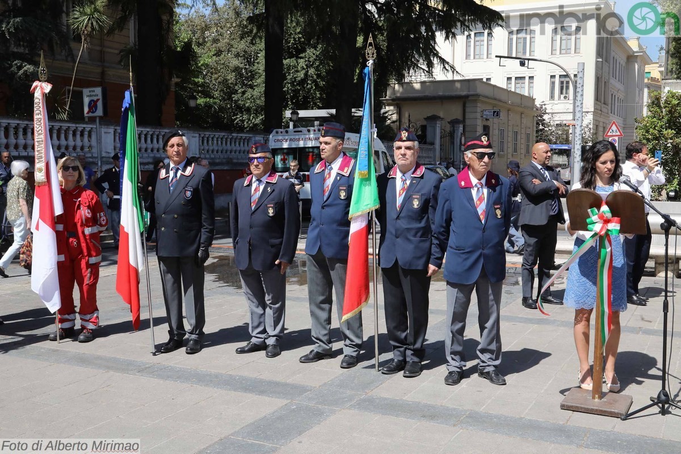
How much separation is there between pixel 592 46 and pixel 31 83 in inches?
2078

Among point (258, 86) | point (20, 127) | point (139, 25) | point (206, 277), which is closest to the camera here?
point (206, 277)

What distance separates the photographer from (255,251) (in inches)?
254

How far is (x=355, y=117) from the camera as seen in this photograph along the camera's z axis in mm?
28797

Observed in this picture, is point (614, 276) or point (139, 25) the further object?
point (139, 25)

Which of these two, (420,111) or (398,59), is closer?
(398,59)

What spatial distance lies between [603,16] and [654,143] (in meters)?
50.6

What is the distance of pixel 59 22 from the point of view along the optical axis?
2014cm

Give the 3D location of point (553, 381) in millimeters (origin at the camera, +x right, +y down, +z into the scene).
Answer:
(1683, 1220, 5664)

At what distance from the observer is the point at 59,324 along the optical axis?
7.09m

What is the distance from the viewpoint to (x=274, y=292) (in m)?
6.55

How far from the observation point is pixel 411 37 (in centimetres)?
2244

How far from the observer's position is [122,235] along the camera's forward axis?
6852 mm

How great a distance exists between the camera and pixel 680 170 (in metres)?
17.0

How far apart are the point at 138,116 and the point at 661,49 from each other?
1160 inches

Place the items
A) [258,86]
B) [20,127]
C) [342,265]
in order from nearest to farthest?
[342,265], [20,127], [258,86]

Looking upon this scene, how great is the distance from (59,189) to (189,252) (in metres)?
1.57

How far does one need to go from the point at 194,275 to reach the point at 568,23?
2491 inches

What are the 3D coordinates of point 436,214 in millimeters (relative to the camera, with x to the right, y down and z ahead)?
(764, -101, 5680)

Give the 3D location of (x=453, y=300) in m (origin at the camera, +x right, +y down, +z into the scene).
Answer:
(0.90, 0.58, 5.66)

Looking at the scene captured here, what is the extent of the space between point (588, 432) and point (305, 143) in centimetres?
1684

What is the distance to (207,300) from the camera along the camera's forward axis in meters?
9.12

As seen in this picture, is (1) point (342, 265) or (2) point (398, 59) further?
(2) point (398, 59)
